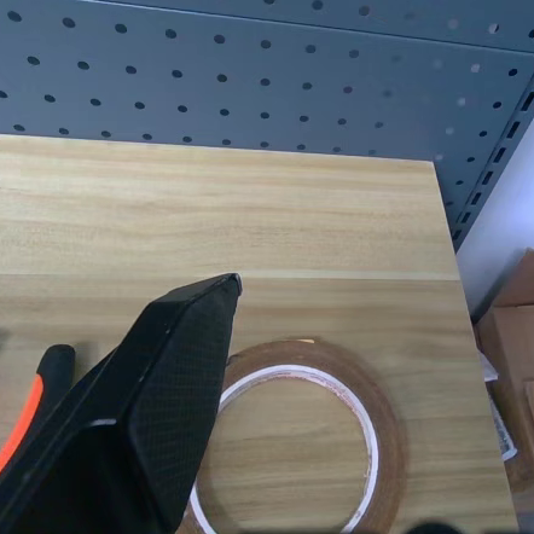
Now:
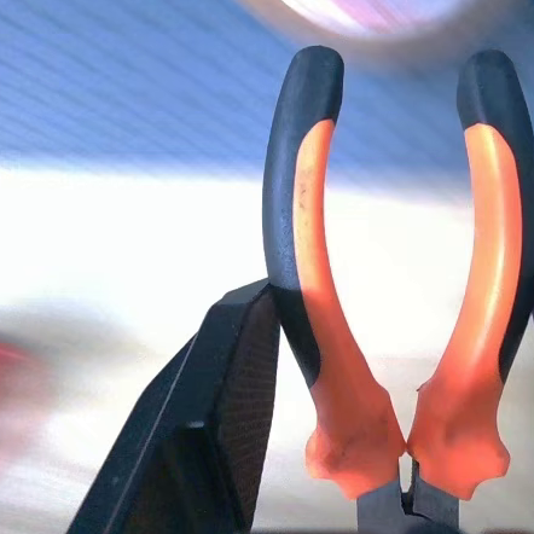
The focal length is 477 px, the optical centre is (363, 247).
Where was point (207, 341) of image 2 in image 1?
on the gripper
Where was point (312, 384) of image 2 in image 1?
moved
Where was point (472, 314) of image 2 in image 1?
moved
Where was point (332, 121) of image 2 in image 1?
moved
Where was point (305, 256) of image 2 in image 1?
moved
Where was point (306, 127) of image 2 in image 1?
moved
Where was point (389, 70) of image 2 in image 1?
out of view
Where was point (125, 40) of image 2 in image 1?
out of view
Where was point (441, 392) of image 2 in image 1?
moved
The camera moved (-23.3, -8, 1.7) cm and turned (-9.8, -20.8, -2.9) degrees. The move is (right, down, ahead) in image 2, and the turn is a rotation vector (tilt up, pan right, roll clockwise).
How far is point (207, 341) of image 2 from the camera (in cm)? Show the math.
In image 1: it moves with the camera, so can't triangulate
Estimated depth ~ 7.2 cm
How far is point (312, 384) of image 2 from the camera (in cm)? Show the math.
In image 1: it moved, so can't triangulate
Estimated depth ~ 8.9 cm
